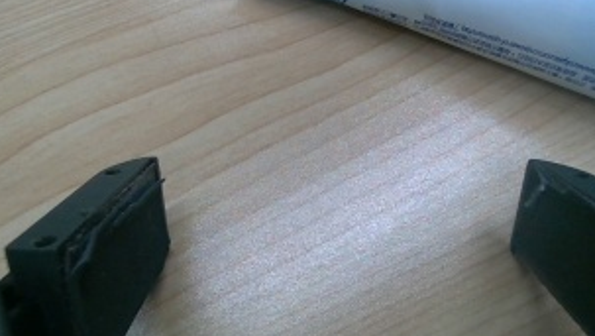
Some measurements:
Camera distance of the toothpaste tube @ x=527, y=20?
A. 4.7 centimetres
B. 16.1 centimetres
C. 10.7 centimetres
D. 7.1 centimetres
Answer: C. 10.7 centimetres
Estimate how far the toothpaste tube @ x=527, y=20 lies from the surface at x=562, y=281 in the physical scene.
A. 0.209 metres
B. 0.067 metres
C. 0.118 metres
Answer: B. 0.067 metres
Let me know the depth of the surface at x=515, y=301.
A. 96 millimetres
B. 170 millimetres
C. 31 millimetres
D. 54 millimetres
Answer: A. 96 millimetres
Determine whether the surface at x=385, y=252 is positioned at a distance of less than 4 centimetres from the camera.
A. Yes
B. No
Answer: B. No
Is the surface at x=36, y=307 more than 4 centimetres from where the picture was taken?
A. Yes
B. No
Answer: A. Yes
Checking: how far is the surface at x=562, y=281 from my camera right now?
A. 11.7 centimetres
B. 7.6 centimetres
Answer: B. 7.6 centimetres
